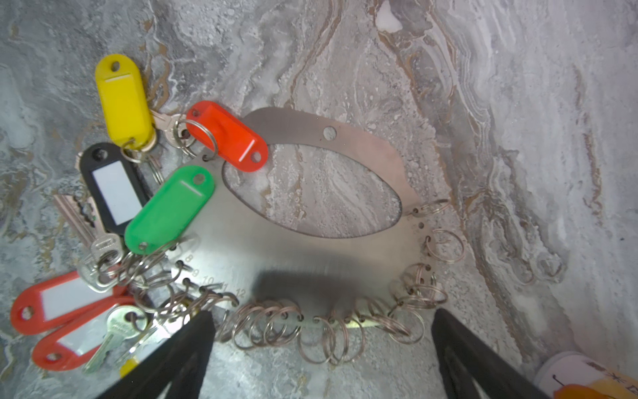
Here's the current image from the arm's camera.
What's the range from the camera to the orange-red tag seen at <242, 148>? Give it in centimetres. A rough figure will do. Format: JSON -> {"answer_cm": 13}
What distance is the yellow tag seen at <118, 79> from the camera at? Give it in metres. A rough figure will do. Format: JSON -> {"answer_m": 0.12}
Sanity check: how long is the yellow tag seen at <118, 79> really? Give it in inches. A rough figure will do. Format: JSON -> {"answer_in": 2}
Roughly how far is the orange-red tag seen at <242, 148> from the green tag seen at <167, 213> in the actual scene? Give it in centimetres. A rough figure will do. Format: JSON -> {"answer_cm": 5}
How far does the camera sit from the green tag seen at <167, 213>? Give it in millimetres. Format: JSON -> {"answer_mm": 115}
